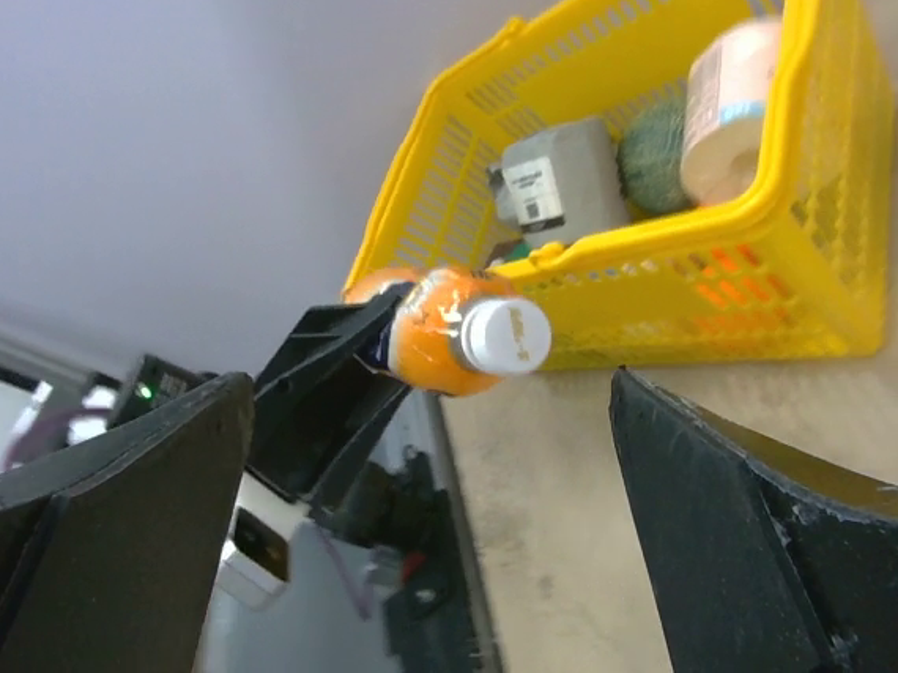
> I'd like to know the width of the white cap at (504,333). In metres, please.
Probably around 0.042 metres.
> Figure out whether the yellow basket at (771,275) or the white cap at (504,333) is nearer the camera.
The nearer one is the white cap.
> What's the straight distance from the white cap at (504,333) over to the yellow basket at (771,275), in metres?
The distance is about 0.196 metres.
